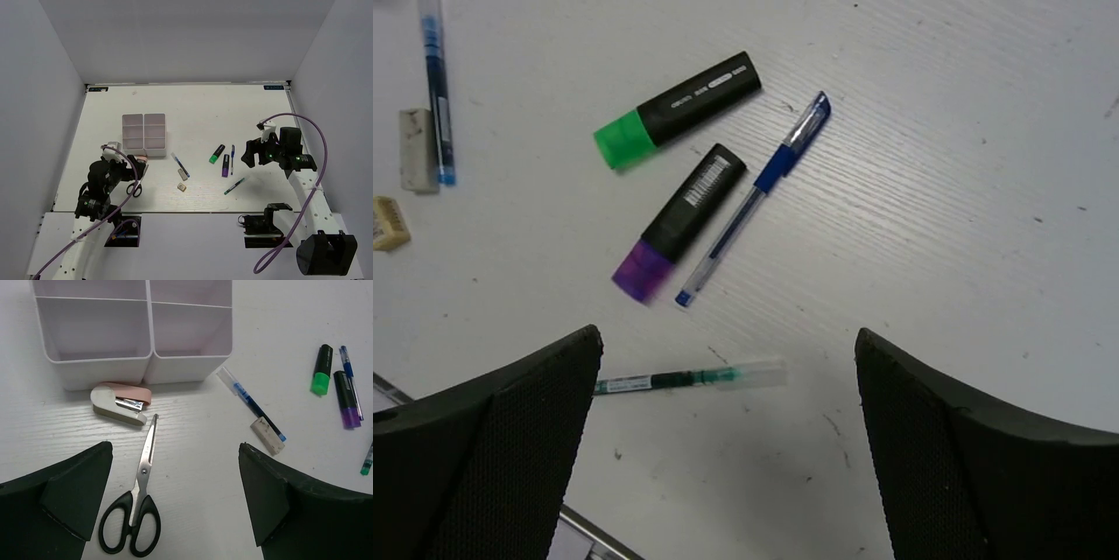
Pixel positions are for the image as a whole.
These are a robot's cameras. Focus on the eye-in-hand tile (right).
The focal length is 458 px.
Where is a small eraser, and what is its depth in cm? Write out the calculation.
Pixel: (388, 222)
Edge pixels: (391, 199), (391, 250)
Size in pixels = 250 - 199 = 51 px
Real size ≈ 3.6 cm
Depth = focal length * real size / size in pixels = 458 * 3.6 / 51 = 32.3 cm
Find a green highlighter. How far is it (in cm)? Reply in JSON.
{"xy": [678, 109], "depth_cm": 26.6}
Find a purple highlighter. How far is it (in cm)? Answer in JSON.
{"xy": [678, 220], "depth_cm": 26.8}
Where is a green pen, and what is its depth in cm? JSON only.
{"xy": [688, 378], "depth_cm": 27.9}
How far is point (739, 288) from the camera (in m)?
0.278
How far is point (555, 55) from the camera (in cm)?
29.6
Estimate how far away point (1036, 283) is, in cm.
24.7
